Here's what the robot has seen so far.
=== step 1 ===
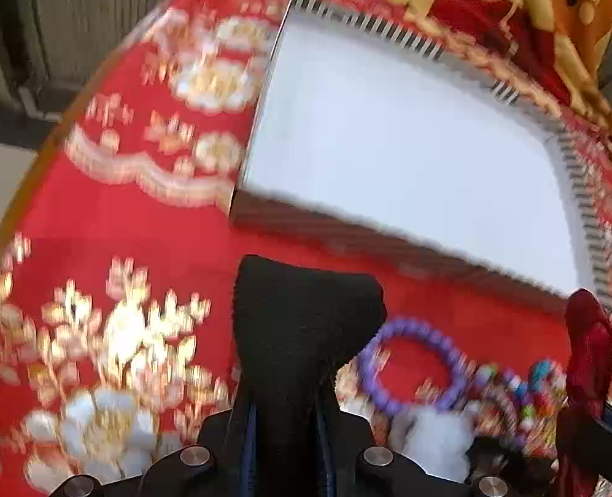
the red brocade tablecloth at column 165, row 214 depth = 20.1 centimeters
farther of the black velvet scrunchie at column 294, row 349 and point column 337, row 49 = point column 337, row 49
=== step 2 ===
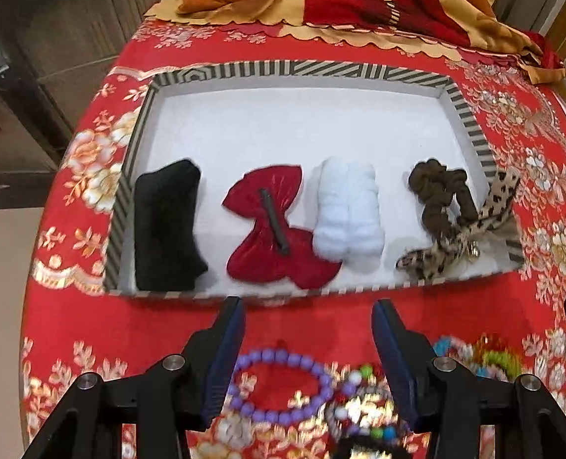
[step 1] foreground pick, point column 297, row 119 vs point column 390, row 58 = point column 297, row 119
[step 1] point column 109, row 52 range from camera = 86.9 centimeters
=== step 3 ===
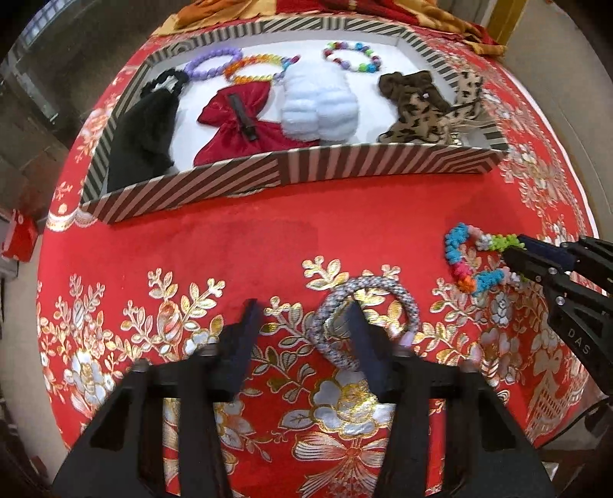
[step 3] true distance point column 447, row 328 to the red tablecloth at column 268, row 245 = 12.5 centimeters
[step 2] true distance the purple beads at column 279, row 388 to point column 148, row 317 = 11.2 centimeters
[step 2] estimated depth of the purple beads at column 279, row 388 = 19.6 centimeters
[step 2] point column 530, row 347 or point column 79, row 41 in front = point column 530, row 347
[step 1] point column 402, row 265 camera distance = 22.9 centimeters
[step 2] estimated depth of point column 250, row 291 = 22.0 centimeters
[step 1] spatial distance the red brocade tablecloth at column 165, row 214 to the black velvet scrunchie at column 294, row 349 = 13.2 centimeters
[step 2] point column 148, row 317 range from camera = 21.5 centimeters
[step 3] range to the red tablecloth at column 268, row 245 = 13.8 centimeters
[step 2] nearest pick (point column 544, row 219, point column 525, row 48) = point column 544, row 219
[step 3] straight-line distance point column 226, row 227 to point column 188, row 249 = 2.9 centimeters
